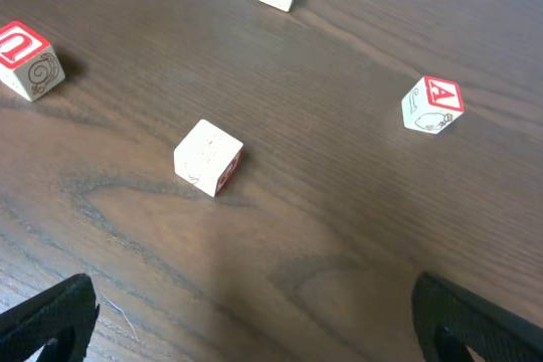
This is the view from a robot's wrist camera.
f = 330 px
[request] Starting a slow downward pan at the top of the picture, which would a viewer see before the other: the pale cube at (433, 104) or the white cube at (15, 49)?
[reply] The white cube
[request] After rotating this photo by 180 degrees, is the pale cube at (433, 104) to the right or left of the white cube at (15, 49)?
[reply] Left
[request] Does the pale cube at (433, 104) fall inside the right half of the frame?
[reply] Yes
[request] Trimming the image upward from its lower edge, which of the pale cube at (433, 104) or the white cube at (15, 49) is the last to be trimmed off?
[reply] The white cube
